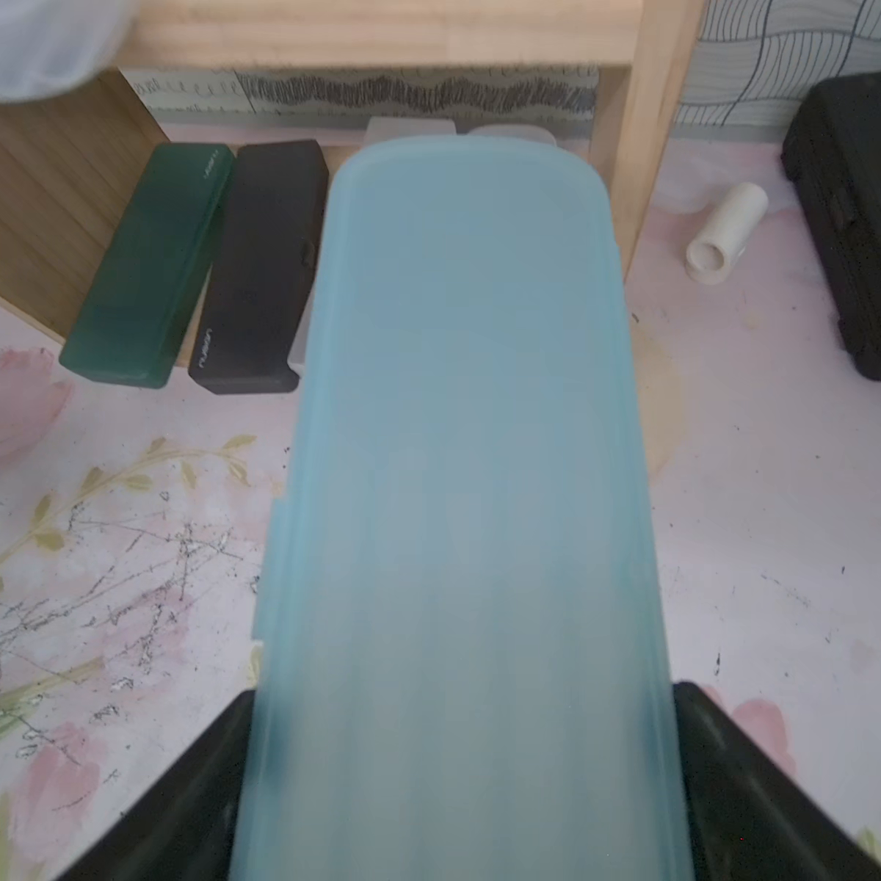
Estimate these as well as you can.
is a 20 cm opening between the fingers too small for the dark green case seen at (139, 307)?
no
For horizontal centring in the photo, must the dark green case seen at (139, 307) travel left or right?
right
